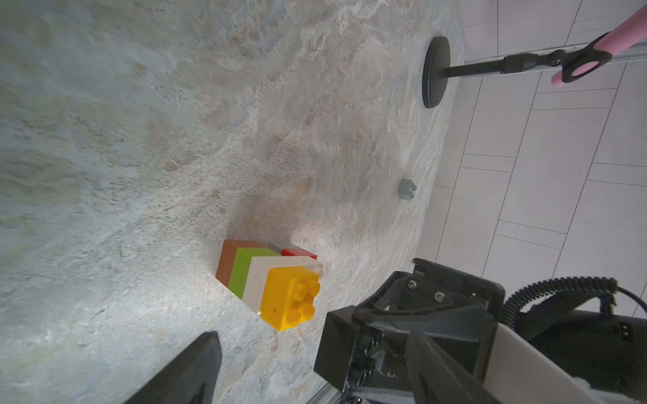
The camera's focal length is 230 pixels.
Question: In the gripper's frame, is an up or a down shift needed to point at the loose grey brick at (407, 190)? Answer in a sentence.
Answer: It's down in the gripper's frame.

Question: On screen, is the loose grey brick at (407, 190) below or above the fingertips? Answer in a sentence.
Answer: In the shot, the loose grey brick at (407, 190) is above the fingertips.

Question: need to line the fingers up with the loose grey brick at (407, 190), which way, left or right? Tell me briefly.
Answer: right

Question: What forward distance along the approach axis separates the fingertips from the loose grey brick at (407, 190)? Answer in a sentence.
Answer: It's 34.2 centimetres.

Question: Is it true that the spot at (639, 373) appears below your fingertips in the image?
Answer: Yes.

